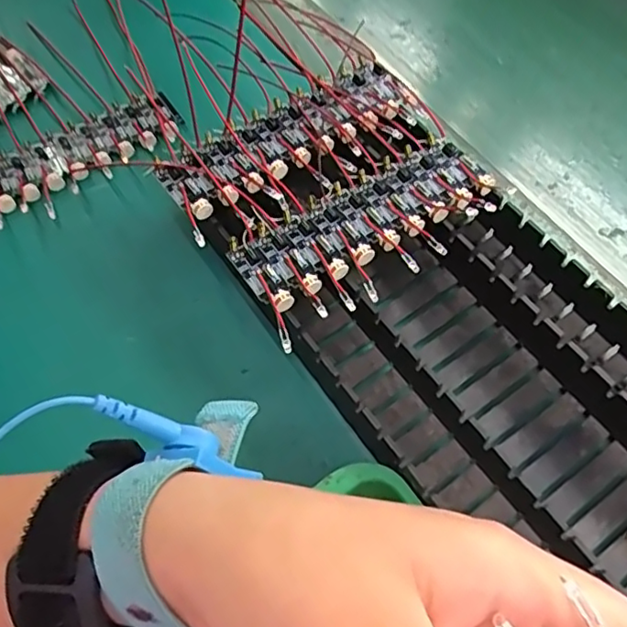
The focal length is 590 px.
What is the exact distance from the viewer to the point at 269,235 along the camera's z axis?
29.7 centimetres

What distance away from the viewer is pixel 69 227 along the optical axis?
358mm

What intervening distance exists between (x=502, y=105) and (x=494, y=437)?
0.227 meters

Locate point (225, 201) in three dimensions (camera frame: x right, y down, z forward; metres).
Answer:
(-0.046, -0.058, 0.308)

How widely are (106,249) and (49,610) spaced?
0.740 ft

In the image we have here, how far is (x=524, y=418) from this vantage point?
0.286 meters

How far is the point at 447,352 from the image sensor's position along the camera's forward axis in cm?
30.3

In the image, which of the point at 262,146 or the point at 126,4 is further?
the point at 126,4

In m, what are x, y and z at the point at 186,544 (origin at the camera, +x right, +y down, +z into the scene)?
(-0.031, 0.056, 0.145)

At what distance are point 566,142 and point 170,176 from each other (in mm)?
251

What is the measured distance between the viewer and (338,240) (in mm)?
296

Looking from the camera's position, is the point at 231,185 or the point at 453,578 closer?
the point at 453,578

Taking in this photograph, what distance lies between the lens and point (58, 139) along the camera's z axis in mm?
380

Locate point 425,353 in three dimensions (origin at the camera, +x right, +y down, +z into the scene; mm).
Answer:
(57, 20, 301)

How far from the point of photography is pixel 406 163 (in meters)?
0.318

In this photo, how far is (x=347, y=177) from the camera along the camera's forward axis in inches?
12.31

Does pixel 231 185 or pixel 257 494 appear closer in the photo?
pixel 257 494

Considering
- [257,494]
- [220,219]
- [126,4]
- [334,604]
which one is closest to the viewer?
[334,604]

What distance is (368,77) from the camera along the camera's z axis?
1.148ft

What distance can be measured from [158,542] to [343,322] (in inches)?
7.23

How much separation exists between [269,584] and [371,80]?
296mm

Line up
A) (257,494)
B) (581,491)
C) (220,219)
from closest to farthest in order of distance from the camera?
(257,494), (581,491), (220,219)

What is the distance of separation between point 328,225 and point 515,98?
18.9 cm
